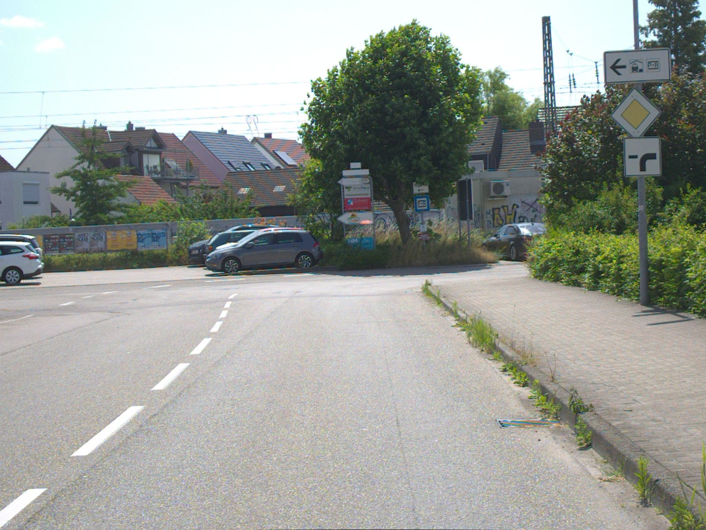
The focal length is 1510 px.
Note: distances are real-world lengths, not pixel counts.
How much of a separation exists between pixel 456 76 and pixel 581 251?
24277mm

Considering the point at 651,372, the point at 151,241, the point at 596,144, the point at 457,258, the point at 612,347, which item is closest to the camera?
the point at 651,372

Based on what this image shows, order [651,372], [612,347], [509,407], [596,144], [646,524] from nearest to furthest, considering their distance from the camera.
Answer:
[646,524]
[509,407]
[651,372]
[612,347]
[596,144]

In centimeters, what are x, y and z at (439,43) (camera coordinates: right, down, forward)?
(323, -824, 5657)

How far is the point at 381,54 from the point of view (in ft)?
186

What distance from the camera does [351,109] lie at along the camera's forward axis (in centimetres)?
5640

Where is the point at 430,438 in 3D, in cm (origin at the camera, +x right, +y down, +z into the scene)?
(58, 127, 1116)

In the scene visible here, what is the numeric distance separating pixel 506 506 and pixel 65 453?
3795 mm

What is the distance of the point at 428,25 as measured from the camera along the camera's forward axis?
57.1 meters

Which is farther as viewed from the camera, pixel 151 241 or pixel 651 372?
pixel 151 241

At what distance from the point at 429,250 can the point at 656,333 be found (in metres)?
37.8

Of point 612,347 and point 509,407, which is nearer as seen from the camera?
point 509,407

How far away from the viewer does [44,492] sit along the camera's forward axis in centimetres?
913

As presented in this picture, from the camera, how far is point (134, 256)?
63.0m

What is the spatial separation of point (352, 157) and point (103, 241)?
13.0 meters

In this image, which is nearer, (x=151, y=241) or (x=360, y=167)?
(x=360, y=167)

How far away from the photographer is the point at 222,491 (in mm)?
8942

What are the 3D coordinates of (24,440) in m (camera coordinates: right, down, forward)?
(-2.57, 1.36, 11.87)

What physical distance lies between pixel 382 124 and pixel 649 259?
32.2m

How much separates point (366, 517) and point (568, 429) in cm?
367

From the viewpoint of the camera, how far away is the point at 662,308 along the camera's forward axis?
2185 centimetres

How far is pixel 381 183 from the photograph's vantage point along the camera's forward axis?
5577 cm

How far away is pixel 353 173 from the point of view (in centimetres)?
5741
